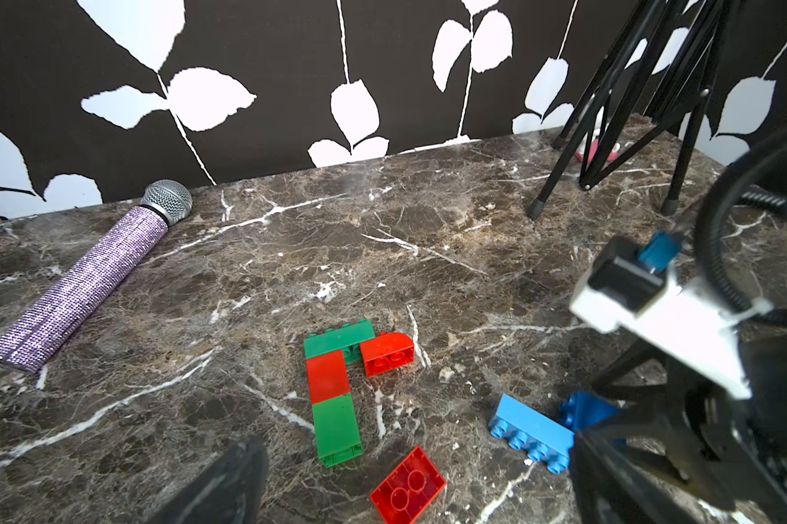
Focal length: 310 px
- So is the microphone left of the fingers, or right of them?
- From what I can see, left.
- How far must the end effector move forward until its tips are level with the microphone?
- Approximately 217 millimeters.
